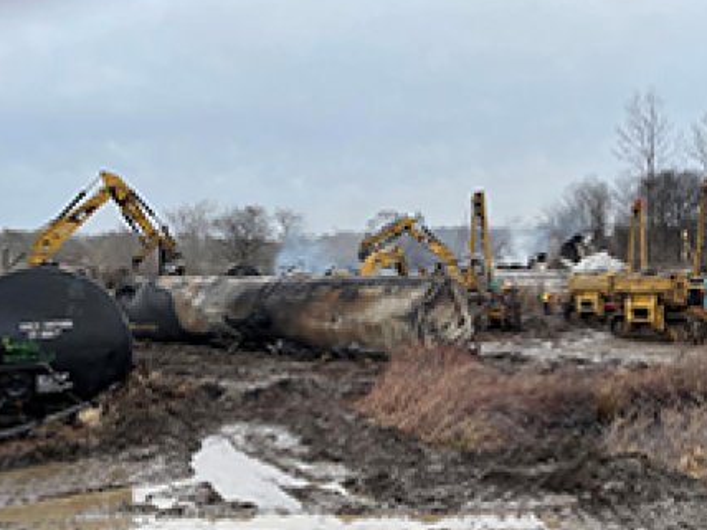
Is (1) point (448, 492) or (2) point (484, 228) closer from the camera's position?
(1) point (448, 492)

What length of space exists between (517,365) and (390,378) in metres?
4.59

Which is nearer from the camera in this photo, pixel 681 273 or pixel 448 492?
pixel 448 492

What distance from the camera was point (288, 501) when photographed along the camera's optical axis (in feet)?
19.7

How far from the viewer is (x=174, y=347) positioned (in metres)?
15.8

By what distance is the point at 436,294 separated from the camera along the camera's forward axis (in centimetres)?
1291

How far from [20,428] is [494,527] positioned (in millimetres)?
5249

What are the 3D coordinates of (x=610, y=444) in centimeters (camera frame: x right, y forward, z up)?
(247, 707, -173)

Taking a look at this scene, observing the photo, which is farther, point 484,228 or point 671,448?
point 484,228

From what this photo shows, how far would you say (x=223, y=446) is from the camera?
785 cm

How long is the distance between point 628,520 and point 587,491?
0.65m

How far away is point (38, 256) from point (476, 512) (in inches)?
649

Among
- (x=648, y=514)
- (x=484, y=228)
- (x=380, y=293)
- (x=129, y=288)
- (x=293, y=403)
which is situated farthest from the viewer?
(x=484, y=228)

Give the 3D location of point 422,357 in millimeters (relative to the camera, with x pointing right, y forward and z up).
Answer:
(952, 10419, -1282)

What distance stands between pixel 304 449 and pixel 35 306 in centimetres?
325

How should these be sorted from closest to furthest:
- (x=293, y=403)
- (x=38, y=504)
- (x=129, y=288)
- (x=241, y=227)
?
1. (x=38, y=504)
2. (x=293, y=403)
3. (x=129, y=288)
4. (x=241, y=227)

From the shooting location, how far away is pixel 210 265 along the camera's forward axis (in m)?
55.4

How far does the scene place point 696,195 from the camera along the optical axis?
171ft

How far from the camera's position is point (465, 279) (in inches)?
855

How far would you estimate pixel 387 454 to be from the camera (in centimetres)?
715

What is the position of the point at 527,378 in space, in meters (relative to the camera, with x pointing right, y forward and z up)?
(2.16, 9.22, -1.41)

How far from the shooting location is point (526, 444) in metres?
7.10

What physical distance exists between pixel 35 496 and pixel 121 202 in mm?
15195
